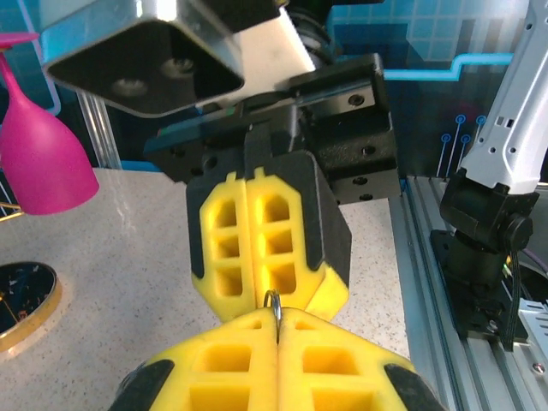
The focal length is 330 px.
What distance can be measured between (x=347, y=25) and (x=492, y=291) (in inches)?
19.28

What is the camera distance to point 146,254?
0.512 meters

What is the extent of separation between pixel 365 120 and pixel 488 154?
28.5cm

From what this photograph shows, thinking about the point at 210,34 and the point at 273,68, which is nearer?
the point at 210,34

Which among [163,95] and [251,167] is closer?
[163,95]

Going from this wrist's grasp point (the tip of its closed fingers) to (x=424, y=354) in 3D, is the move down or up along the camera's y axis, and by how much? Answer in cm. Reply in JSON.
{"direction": "down", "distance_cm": 12.6}

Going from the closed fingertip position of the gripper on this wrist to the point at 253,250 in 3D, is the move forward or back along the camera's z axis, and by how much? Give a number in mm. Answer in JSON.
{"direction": "forward", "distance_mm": 20}

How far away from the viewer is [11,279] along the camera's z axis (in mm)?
441

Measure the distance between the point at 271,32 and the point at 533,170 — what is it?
34.7cm

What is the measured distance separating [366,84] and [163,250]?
46.4cm

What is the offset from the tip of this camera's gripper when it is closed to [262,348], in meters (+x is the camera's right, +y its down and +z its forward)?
(-0.004, -0.004, -0.024)

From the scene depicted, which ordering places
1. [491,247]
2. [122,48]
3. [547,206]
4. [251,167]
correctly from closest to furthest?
[122,48] → [251,167] → [491,247] → [547,206]

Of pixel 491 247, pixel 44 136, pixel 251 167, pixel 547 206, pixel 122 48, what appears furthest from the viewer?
pixel 547 206

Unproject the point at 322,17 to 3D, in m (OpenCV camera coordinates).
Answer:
(0.027, -0.104, 0.183)

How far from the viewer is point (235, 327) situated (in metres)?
0.078

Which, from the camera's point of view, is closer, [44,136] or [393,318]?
[44,136]

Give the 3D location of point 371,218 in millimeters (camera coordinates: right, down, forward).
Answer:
(168, 24, 577)

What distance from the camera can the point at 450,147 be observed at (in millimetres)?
666

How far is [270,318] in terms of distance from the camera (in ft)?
0.270

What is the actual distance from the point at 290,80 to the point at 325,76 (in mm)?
14

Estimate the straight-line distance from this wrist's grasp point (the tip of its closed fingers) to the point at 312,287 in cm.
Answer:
1.8

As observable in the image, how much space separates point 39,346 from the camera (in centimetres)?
37.4

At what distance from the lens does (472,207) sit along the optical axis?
0.366 meters

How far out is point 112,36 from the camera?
6.8 cm

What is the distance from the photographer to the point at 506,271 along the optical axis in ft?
1.432

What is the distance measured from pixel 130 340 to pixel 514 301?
444 millimetres

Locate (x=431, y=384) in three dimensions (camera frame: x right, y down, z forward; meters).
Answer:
(0.155, 0.176, 0.324)
